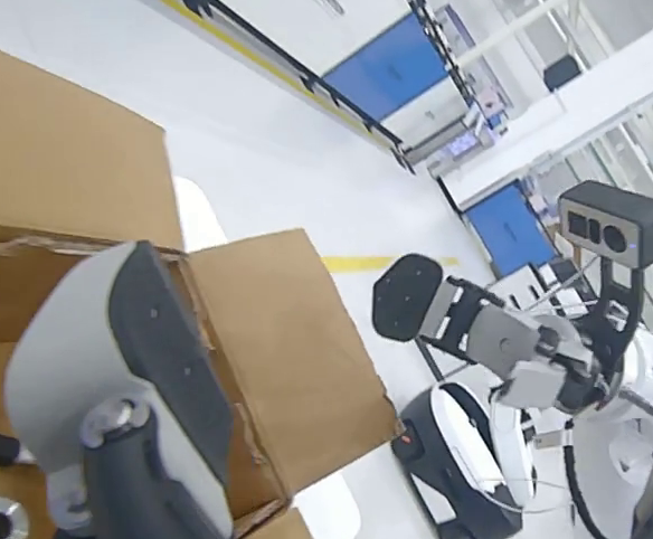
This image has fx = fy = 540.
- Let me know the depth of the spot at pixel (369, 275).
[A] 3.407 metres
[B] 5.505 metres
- A
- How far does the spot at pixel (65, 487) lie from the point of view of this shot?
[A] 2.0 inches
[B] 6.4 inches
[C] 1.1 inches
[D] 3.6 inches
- D
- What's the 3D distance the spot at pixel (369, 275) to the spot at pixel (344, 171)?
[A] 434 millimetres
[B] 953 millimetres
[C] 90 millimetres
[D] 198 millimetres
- B
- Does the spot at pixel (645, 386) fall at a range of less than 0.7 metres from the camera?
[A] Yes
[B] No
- A
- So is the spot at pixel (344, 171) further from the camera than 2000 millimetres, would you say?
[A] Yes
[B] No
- A
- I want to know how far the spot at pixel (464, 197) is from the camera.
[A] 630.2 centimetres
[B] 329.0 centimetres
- A
